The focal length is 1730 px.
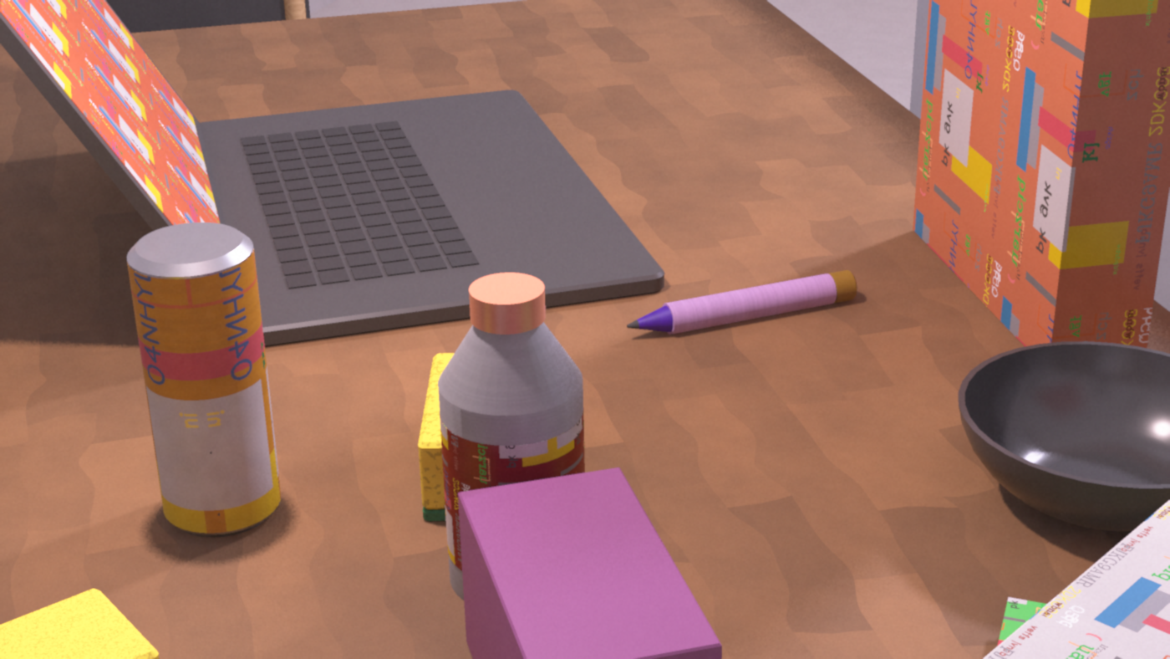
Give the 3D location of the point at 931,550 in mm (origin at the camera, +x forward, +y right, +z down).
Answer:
(756, 151, 97)

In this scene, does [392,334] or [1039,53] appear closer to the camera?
[1039,53]

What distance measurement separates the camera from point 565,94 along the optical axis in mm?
1324

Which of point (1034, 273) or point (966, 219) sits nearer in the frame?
point (1034, 273)

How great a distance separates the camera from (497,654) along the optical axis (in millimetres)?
628

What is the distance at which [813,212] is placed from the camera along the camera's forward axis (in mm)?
1105

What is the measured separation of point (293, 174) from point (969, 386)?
521 millimetres

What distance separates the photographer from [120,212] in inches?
44.29

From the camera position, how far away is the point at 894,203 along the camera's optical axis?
43.93 inches

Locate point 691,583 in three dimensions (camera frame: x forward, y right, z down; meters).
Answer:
(0.737, 0.045, 0.108)

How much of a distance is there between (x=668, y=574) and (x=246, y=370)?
0.751 feet

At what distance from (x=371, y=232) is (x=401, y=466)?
262 mm

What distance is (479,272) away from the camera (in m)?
1.00

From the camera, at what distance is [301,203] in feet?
3.60

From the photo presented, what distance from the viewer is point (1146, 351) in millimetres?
827

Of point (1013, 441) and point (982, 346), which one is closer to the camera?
point (1013, 441)

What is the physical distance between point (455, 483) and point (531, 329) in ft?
0.24
